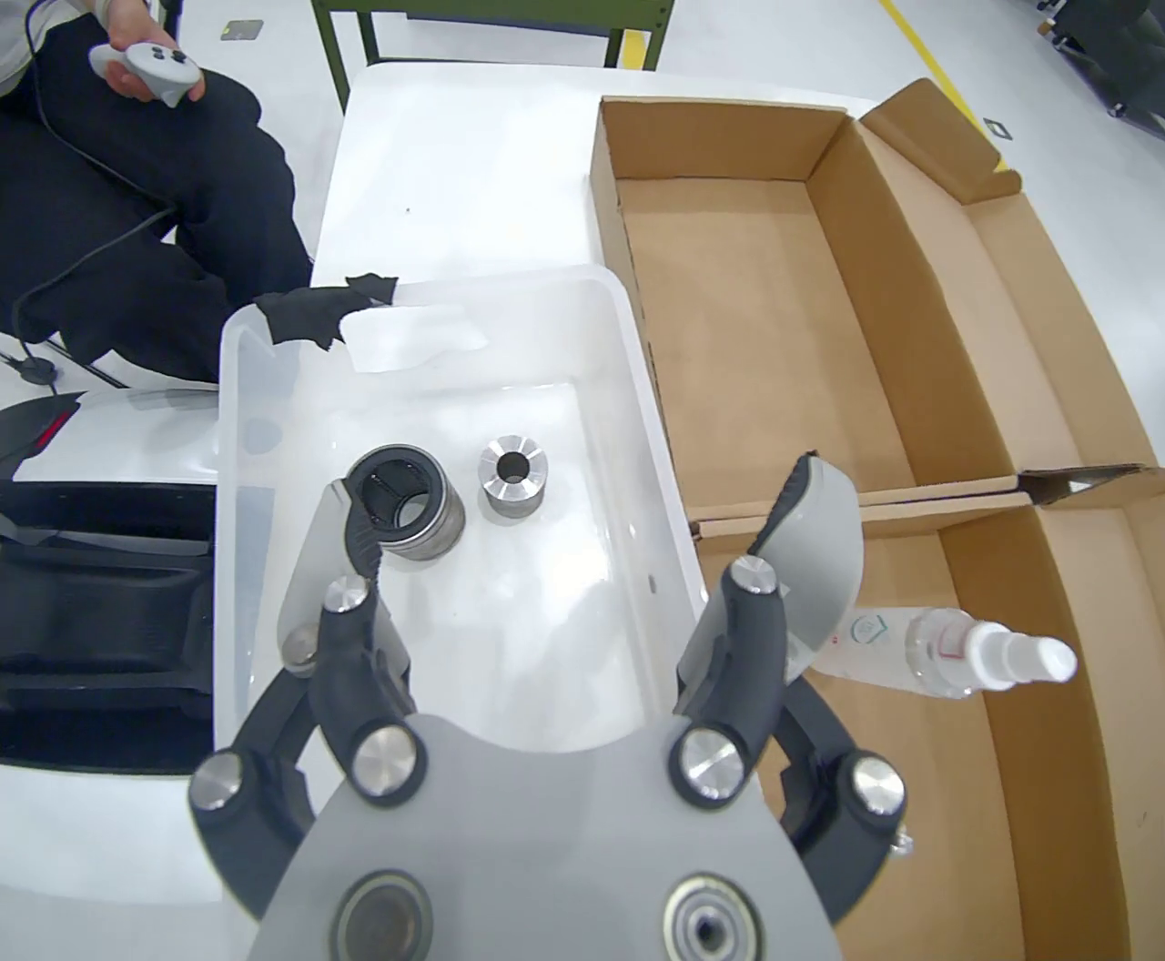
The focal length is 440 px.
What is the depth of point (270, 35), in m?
1.230
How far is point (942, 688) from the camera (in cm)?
16.9
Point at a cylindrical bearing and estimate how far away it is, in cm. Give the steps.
Location: (511, 469)
Edge pixels: (479, 476), (547, 476)
Apparent size = 547 - 479 = 68 px
Actual size ≈ 3.7 cm
Depth = focal length × actual size / apparent size = 440 × 3.7 / 68 = 23.9 cm
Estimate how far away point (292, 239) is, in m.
0.567
